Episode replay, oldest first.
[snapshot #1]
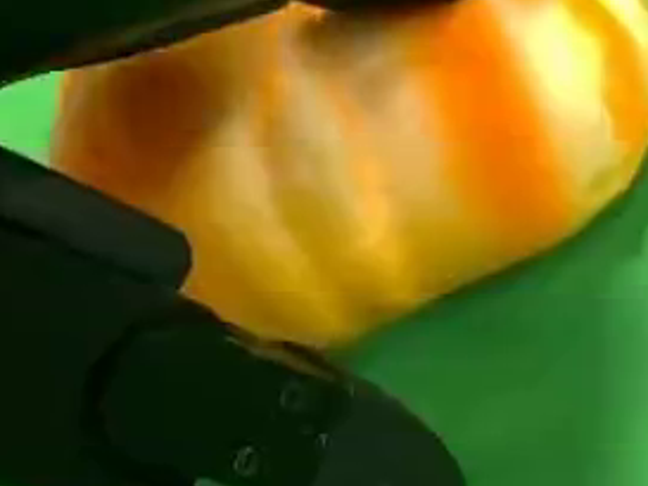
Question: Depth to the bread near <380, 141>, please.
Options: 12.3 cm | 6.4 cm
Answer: 12.3 cm

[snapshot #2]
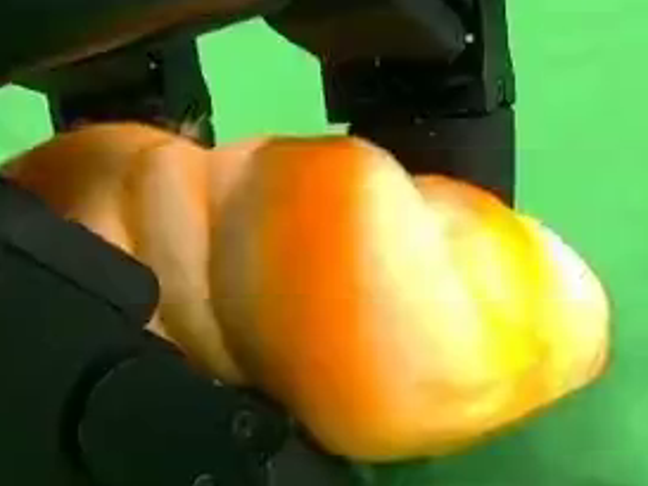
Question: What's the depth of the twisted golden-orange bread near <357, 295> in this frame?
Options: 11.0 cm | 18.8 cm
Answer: 11.0 cm

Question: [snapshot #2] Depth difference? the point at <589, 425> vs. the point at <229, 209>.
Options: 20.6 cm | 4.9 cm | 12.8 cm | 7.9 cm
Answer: 4.9 cm

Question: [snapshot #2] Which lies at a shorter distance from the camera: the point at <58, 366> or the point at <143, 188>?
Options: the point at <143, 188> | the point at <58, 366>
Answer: the point at <58, 366>

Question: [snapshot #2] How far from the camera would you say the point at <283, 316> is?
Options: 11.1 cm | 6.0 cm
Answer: 11.1 cm

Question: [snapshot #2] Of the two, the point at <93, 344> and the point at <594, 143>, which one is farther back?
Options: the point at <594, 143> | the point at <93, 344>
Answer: the point at <594, 143>

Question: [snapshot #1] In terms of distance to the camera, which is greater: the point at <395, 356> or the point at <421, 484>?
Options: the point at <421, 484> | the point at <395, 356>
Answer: the point at <395, 356>

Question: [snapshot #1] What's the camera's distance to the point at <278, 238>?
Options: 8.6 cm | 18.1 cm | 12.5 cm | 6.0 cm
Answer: 12.5 cm

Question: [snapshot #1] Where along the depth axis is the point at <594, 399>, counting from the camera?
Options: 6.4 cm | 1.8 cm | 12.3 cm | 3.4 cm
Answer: 12.3 cm

